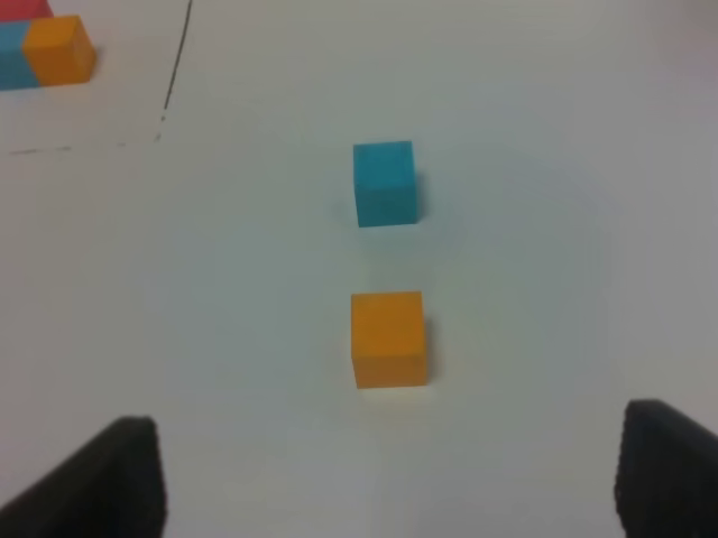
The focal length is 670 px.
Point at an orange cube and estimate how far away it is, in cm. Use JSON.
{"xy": [389, 339], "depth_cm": 36.4}
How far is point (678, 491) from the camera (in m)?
0.106
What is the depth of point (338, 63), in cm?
58.0
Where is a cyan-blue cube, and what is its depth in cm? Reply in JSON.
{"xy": [385, 184], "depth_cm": 43.2}
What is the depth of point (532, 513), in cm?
33.6
